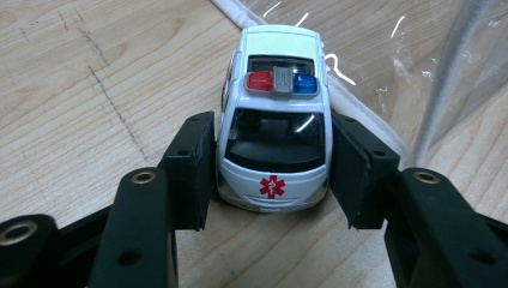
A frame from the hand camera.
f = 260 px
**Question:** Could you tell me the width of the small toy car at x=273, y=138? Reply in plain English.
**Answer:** 3.5 cm wide.

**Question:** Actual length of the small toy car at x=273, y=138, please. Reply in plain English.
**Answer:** My estimate is 6.8 cm.

